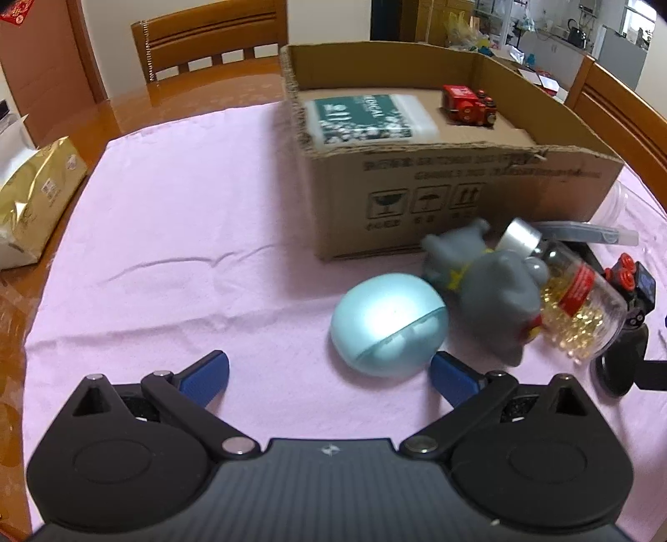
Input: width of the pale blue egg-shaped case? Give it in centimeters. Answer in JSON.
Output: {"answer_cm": 5.0}
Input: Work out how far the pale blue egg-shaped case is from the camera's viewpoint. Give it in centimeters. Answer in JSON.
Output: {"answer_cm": 13.0}
